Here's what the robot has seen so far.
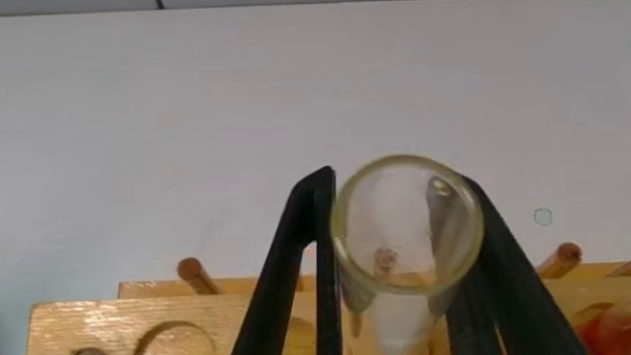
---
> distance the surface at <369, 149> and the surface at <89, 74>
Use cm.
14.9 cm
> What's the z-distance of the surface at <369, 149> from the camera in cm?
29.5 cm
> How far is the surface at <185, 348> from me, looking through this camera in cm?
17.2 cm
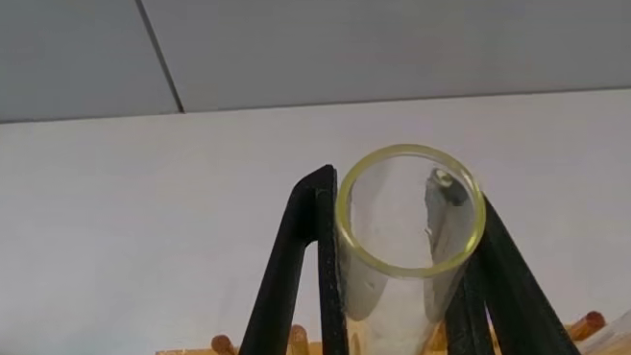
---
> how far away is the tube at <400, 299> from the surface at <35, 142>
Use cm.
35.4 cm
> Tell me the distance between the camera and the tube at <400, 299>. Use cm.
10.0 cm
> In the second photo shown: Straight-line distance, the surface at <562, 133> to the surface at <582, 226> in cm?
6.3 cm
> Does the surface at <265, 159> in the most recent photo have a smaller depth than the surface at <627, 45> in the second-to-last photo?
No
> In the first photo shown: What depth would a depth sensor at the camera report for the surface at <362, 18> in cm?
33.1 cm
